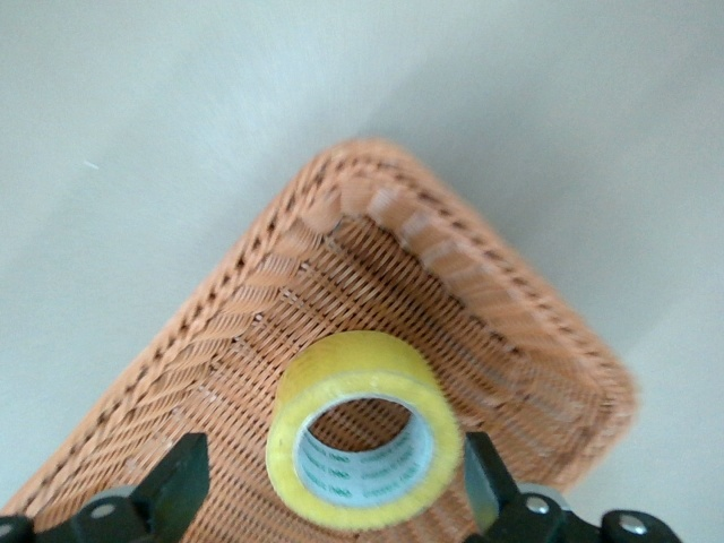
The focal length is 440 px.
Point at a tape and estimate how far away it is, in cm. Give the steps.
Position in the image: (373, 489)
Opposite edges: (311, 346), (399, 522)
Size in pixels = sqrt((399 - 311)^2 + (522 - 346)^2) = 197 px
True size ≈ 12.0 cm
Distance = focal length * true size / size in pixels = 440 * 12.0 / 197 = 26.8 cm
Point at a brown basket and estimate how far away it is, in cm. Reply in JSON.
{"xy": [365, 246], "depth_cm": 26.3}
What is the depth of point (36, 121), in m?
0.232
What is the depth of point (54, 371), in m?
0.272
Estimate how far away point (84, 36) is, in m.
0.224
